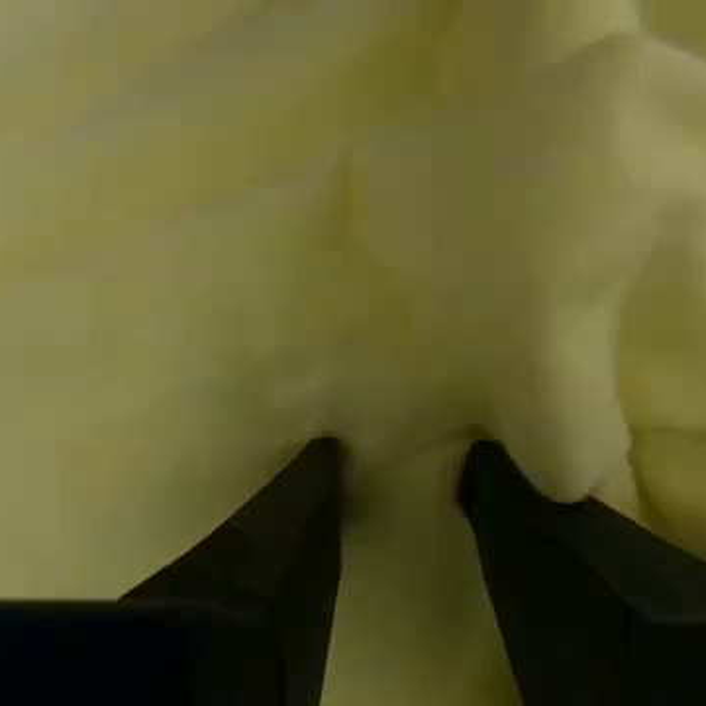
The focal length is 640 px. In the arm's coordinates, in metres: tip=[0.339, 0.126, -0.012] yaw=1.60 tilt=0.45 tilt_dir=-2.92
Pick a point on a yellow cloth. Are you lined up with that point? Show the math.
Yellow cloth: pixel (401, 424)
Where the gripper would land: (400, 464)
Offset right in the image ≈ 0.000 m
Offset up in the image ≈ 0.007 m
Image right, in the arm's axes = (cos(yaw), sin(yaw)) = (cos(1.60), sin(1.60)) = (-0.029, 1.000)
Image up, in the arm's axes = (-sin(yaw), cos(yaw)) = (-1.000, -0.029)
Move = offset right × image right + offset up × image up = 0.000 × (-0.029, 1.000) + 0.007 × (-1.000, -0.029) = (-0.007, 0.000) m
Target = tip + move = (0.339, 0.126) + (-0.007, 0.000) = (0.332, 0.126) m
Distance to move = √((-0.007)² + 0.000²) = 0.007 m
Lined up (within 0.02 m)? 0.007 < 0.02, so yes
